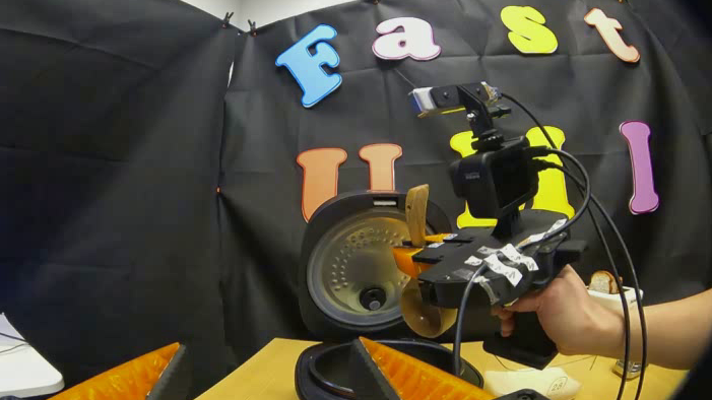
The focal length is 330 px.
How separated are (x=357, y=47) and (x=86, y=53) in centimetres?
86.1

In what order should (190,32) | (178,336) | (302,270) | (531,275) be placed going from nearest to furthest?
(531,275) → (302,270) → (178,336) → (190,32)

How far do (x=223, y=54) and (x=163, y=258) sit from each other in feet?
2.98

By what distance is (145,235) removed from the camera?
75.8 cm

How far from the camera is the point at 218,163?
1015 mm

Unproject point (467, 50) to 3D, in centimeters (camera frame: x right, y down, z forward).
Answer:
(37.6, -51.4, 85.6)

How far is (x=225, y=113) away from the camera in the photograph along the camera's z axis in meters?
1.06

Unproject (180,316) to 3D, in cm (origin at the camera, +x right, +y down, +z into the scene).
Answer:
(-51.3, 40.6, 80.4)

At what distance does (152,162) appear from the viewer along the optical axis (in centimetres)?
80.0

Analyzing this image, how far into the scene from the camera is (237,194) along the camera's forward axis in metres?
0.96

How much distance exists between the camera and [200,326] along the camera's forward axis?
0.86 meters

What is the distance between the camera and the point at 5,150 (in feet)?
1.31

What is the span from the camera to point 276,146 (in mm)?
995

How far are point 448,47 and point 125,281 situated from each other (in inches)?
49.05

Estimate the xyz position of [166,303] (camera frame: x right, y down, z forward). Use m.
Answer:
(-0.540, 0.348, 0.773)

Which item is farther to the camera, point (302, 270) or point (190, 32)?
point (190, 32)

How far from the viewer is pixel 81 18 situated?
51.3 cm

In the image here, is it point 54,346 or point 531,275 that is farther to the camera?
point 54,346

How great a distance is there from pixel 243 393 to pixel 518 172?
1.930 ft

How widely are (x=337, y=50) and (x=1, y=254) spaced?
4.125ft

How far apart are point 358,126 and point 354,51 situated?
0.34 meters

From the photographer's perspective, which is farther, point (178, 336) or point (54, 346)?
point (178, 336)

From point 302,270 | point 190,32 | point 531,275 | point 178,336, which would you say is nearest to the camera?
point 531,275
